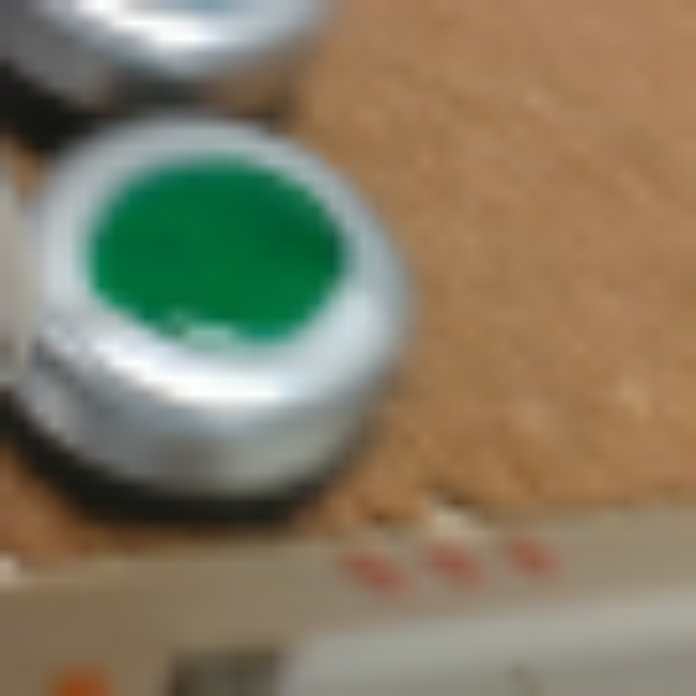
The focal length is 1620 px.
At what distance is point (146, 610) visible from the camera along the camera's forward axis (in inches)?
11.35

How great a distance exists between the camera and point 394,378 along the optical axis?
27.8 centimetres

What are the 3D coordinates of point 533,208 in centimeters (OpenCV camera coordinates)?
(4.0, -3.0, 34.5)

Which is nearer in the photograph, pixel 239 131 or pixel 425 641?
pixel 239 131

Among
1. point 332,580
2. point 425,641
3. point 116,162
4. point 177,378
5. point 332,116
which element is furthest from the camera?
point 425,641

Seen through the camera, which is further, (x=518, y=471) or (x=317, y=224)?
(x=518, y=471)

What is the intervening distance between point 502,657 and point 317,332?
165 mm

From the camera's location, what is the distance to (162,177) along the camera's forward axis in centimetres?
27.4

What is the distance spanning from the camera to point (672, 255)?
0.347m

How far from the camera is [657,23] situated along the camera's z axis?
1.295 feet

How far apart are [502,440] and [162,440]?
0.076m

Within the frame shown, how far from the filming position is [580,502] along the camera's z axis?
0.302m

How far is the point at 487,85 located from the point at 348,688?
0.145 metres

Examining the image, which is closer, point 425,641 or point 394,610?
point 394,610

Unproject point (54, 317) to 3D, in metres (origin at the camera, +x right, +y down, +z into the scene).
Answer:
(-0.045, -0.005, 0.256)

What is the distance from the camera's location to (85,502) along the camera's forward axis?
27.6cm

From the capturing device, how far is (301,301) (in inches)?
10.49

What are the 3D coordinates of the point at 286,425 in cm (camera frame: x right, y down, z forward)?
(-1.0, 1.2, 26.1)

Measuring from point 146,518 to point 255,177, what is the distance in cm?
6.0

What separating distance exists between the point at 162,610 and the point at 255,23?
11.0cm

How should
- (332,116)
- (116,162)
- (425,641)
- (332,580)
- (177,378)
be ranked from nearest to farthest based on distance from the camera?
(177,378)
(116,162)
(332,580)
(332,116)
(425,641)

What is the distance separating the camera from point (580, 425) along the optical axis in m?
0.312

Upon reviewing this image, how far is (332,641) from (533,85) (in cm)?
14.0
